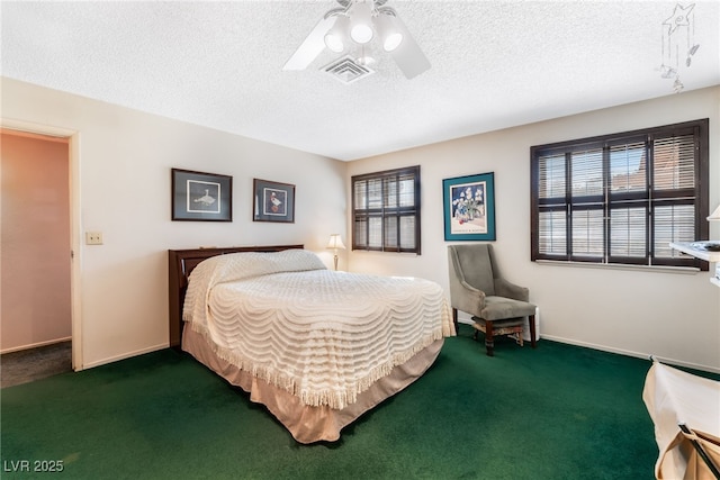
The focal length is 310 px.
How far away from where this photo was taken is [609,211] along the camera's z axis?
307 centimetres

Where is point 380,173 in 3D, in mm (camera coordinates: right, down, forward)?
(329, -1050, 4840)

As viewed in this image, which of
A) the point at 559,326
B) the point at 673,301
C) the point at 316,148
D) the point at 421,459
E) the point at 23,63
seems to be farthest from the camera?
the point at 316,148

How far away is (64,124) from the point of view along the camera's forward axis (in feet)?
8.70

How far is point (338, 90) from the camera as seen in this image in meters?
2.67

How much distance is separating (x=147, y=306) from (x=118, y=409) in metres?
1.26

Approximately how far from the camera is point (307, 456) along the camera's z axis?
1.66 m

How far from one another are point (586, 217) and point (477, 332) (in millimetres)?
1690

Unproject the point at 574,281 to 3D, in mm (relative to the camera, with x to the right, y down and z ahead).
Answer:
(2305, 448, 3289)

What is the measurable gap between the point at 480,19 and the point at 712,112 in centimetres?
247

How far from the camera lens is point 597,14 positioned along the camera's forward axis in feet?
5.74

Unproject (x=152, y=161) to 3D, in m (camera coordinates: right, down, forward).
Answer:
(-2.14, -0.81, 3.15)

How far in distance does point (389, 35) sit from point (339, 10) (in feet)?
0.89

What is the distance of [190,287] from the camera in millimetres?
3035

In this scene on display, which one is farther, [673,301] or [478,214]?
[478,214]

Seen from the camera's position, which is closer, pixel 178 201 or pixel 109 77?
pixel 109 77

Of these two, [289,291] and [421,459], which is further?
[289,291]

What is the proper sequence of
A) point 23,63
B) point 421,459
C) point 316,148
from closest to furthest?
1. point 421,459
2. point 23,63
3. point 316,148

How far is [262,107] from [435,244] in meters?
2.77

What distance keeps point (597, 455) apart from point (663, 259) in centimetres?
213

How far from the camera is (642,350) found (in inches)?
115

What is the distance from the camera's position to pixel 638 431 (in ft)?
6.10

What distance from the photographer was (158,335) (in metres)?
3.21
